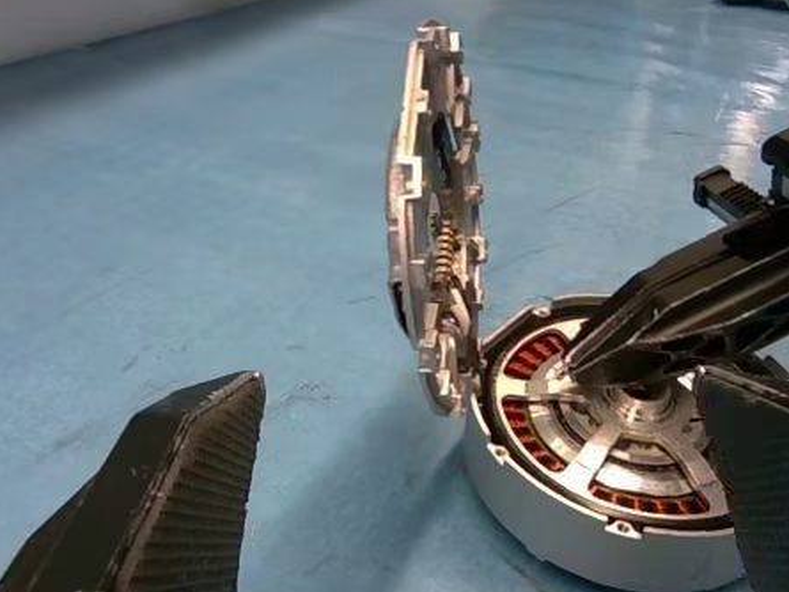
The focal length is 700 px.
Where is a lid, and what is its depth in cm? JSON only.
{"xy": [415, 233], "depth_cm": 12.2}
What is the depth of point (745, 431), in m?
0.093
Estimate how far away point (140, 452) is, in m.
0.076
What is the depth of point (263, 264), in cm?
28.9
